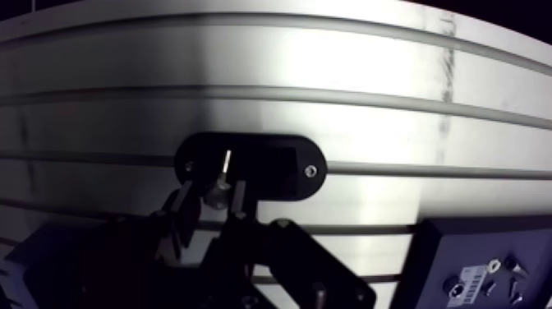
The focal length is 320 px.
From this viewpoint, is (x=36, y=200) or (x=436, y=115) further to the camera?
(x=36, y=200)

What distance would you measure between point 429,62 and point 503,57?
79 millimetres

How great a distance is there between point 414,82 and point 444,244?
121mm

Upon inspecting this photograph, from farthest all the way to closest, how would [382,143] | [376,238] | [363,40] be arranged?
[376,238] → [382,143] → [363,40]

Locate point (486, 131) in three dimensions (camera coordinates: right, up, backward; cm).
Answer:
(17.3, 2.5, -21.2)

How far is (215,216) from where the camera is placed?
23.1cm

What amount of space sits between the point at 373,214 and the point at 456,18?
0.542ft

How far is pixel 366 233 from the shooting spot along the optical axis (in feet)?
0.789

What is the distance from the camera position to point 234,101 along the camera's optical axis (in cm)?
20.7

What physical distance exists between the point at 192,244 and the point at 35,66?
0.654 feet

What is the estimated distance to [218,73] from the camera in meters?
0.201

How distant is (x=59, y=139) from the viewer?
0.213 meters

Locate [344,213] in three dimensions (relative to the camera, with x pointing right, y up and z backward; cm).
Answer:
(5.4, -3.8, -23.1)

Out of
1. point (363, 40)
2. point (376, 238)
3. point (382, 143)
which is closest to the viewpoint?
point (363, 40)

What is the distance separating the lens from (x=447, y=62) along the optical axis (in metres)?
0.197

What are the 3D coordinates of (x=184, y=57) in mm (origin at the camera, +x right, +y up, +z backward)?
(-59, 71, -198)

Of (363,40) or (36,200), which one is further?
(36,200)

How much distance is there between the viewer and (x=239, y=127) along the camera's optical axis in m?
0.212

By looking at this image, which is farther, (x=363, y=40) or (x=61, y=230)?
(x=61, y=230)

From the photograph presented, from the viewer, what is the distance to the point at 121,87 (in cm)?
20.6

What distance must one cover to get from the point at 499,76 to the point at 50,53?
359mm

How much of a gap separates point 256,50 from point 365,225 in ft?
0.516

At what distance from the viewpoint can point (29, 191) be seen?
0.745 feet
